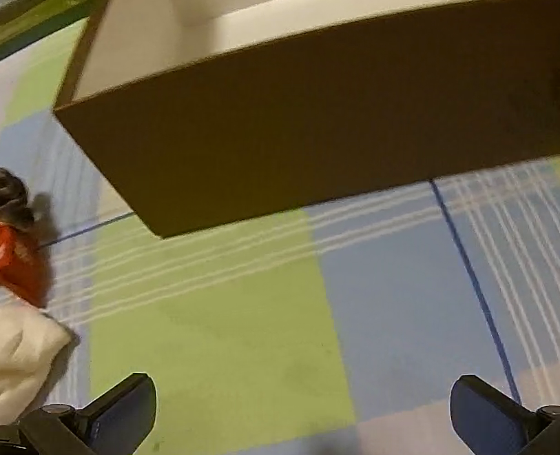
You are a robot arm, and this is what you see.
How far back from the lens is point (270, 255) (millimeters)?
About 296 millimeters.
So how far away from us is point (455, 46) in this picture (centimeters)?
About 21.2 centimeters.
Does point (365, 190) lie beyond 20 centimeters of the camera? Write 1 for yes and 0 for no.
1
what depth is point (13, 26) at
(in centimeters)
About 54.4 centimeters.
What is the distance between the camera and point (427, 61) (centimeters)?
About 21.9 centimeters.
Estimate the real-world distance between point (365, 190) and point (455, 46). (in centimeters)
About 10.8 centimeters.
